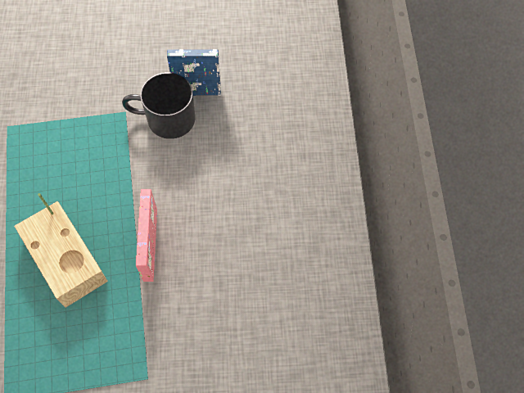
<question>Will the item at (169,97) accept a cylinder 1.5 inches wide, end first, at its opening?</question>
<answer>Yes.</answer>
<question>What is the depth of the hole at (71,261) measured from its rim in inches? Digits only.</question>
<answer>0.6</answer>
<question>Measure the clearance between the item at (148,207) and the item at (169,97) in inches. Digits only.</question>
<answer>5.2</answer>
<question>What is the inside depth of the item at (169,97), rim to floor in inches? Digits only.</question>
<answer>2.8</answer>
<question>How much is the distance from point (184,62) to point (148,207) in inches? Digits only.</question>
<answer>10.0</answer>
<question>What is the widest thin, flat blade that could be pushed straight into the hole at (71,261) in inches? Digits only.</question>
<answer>1.4</answer>
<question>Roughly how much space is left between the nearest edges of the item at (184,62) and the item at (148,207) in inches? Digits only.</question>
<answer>8.7</answer>
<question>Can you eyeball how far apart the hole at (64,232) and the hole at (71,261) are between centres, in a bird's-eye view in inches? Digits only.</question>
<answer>1.9</answer>
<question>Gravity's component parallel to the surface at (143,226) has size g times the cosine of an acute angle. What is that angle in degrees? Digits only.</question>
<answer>89</answer>
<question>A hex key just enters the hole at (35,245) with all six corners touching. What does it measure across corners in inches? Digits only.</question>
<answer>0.5</answer>
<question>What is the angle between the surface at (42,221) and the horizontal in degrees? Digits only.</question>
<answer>0</answer>
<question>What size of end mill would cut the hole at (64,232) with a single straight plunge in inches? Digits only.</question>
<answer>0.5</answer>
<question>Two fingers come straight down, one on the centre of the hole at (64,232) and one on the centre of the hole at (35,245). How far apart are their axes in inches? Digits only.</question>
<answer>1.8</answer>
